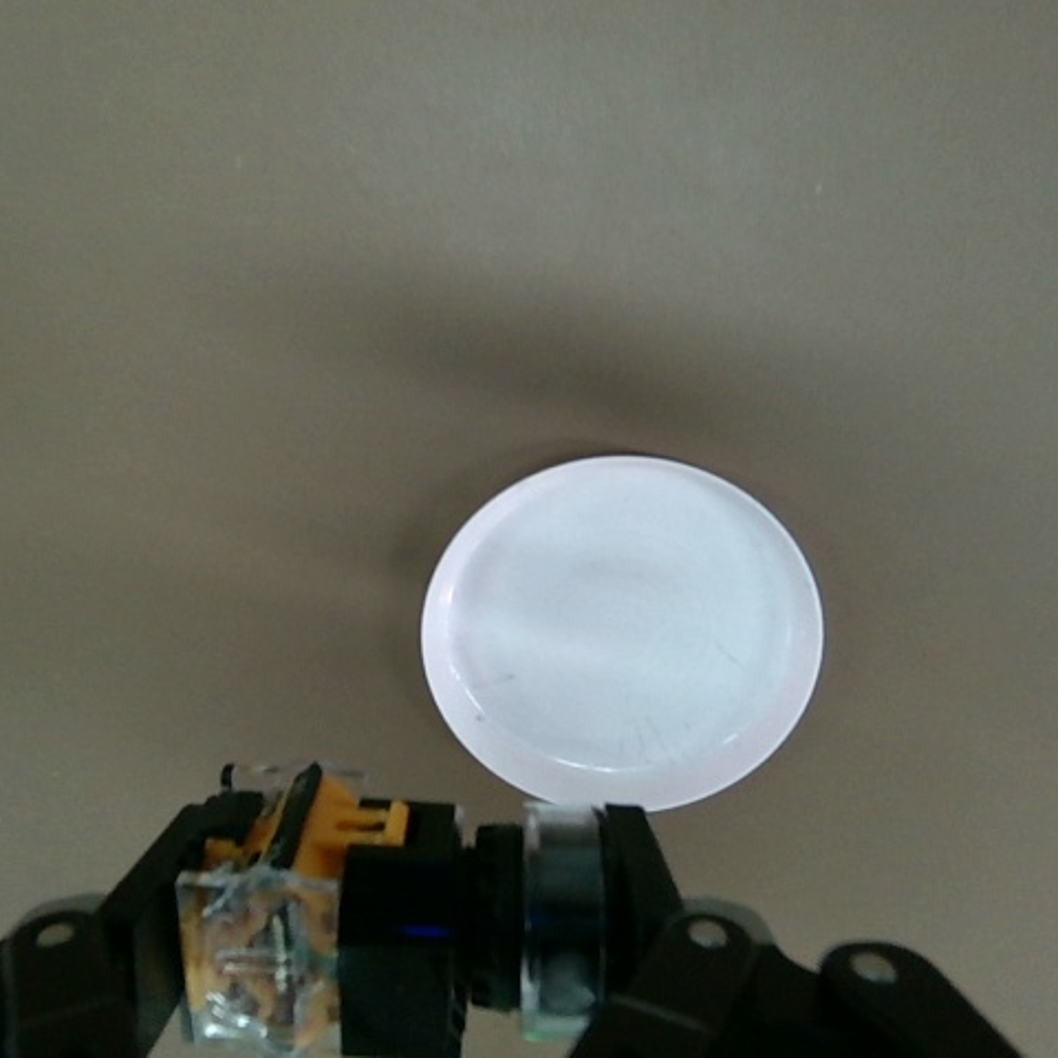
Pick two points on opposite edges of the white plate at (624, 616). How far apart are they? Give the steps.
Physical size: about 18.4 cm
Edge pixels: (422, 632), (821, 632)
Size in pixels = 821 - 422 = 399 px
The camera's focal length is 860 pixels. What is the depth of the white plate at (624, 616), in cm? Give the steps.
Distance = focal length * physical size / size in pixels = 860 * 18.4 / 399 = 39.7 cm
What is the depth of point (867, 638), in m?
0.40
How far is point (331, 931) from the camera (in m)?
0.12
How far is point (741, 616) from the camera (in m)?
0.41
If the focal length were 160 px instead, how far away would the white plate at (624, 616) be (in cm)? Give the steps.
Distance = focal length * physical size / size in pixels = 160 * 18.4 / 399 = 7.4 cm
